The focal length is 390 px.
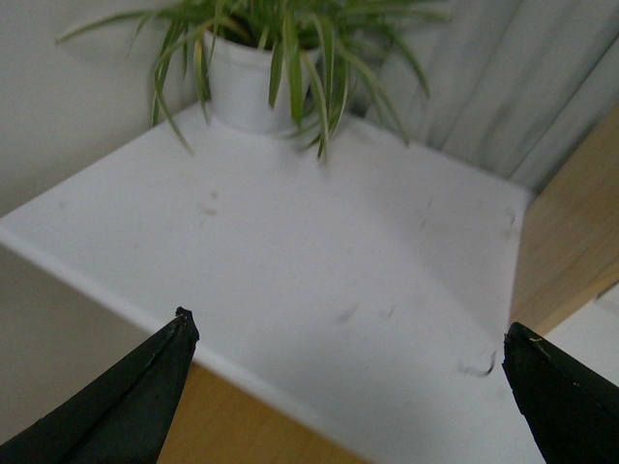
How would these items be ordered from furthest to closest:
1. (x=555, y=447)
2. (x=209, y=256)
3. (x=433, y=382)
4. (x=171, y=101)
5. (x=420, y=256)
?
1. (x=171, y=101)
2. (x=420, y=256)
3. (x=209, y=256)
4. (x=433, y=382)
5. (x=555, y=447)

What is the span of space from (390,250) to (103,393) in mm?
432

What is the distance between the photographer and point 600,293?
31.6 centimetres

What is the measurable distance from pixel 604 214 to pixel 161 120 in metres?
0.555

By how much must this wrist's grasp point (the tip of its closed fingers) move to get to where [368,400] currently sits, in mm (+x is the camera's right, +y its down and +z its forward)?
(44, 125, 242)

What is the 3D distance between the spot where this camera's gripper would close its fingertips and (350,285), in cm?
33.2

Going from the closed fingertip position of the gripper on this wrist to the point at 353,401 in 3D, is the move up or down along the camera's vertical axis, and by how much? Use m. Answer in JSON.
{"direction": "down", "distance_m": 0.124}

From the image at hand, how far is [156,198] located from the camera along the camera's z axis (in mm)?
465

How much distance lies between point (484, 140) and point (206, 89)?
43.9cm

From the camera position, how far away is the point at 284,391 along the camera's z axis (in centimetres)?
33.6

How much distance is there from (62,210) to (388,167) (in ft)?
1.437

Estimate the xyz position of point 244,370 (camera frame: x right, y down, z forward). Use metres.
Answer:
(-0.058, 0.118, 0.342)

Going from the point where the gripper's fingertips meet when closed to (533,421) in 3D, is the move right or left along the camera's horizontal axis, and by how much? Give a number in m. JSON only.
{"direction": "right", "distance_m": 0.042}

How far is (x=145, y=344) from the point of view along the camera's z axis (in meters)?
0.085

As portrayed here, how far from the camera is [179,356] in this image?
0.298ft

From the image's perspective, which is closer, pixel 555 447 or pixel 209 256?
pixel 555 447

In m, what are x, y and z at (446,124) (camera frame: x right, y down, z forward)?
(0.220, -0.182, 0.617)

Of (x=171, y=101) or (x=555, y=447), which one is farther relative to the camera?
(x=171, y=101)

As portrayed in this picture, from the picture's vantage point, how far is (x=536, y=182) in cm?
61.2

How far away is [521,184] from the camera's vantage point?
24.63 inches

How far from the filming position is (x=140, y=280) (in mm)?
385

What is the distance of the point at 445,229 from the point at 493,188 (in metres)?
0.156

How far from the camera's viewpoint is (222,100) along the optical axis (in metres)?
0.554

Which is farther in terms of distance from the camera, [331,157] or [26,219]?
[331,157]

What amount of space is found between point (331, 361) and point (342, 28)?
0.448m

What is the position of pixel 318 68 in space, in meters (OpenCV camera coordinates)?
(0.012, -0.224, 0.507)

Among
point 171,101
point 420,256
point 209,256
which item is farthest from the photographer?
point 171,101
